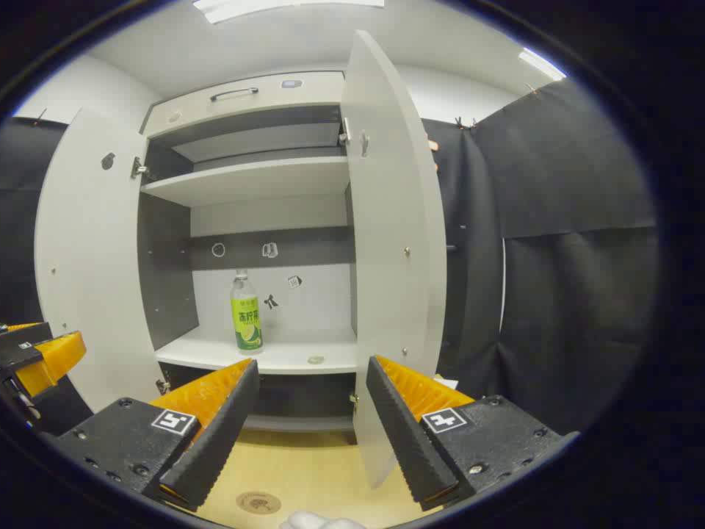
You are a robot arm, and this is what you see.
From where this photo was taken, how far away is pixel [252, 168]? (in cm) 39.8
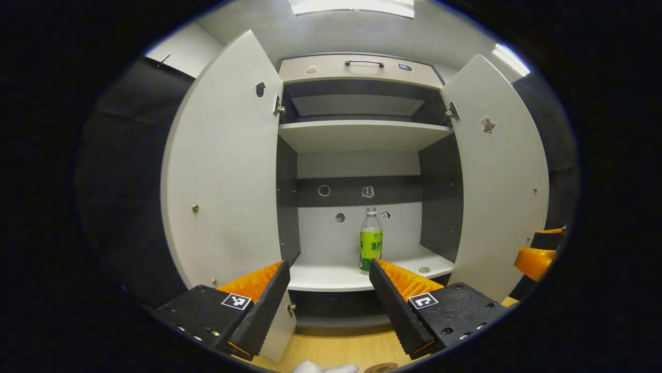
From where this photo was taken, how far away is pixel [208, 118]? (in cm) 12.9
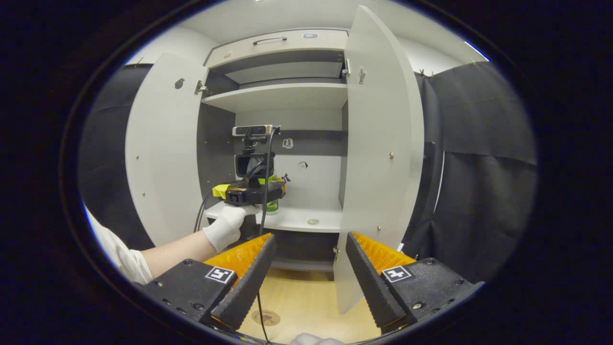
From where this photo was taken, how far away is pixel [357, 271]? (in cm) 9.6
